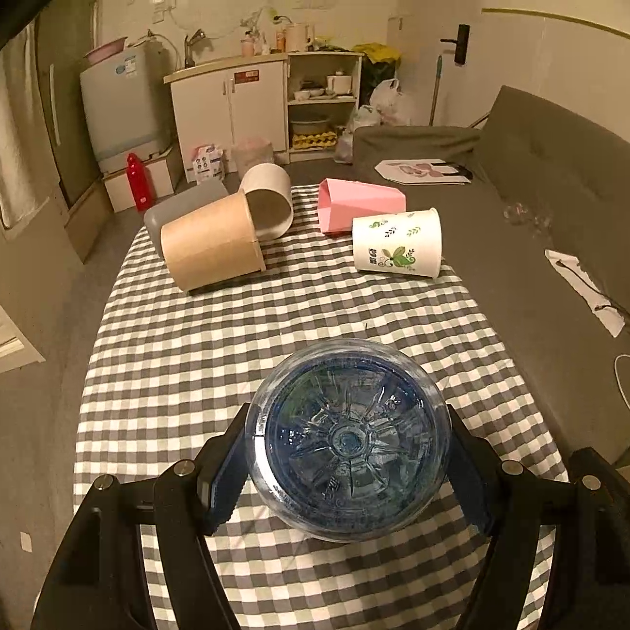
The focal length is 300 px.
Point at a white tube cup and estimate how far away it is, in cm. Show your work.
Position in the image: (400, 244)
Edges: (353, 246), (441, 242)
Span in the image = sqrt((441 - 353)^2 + (246 - 242)^2) = 88 px
True span ≈ 8.0 cm
Depth = focal length * true span / span in the image = 300 * 8.0 / 88 = 27.3 cm
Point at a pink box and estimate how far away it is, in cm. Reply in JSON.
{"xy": [343, 202], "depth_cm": 29.6}
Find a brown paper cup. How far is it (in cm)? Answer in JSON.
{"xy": [208, 245], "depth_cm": 23.3}
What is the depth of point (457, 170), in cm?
101.2
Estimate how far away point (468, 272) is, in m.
0.64
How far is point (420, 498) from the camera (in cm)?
8.1
